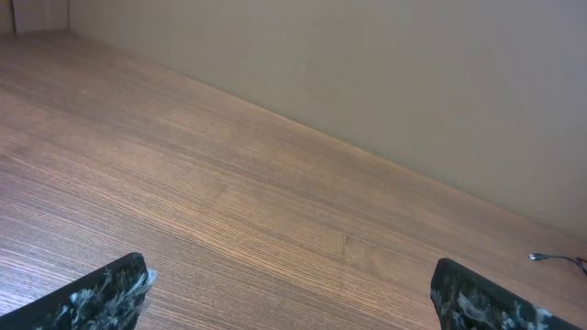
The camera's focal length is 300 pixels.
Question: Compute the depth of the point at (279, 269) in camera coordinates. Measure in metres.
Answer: 0.302 metres

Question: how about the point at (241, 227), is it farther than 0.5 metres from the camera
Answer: No

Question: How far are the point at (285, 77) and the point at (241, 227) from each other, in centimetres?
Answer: 36.2 centimetres

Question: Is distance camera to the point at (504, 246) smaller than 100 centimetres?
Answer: Yes

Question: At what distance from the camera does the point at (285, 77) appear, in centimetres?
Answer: 59.3 centimetres

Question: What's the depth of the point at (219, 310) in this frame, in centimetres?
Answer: 24.7 centimetres

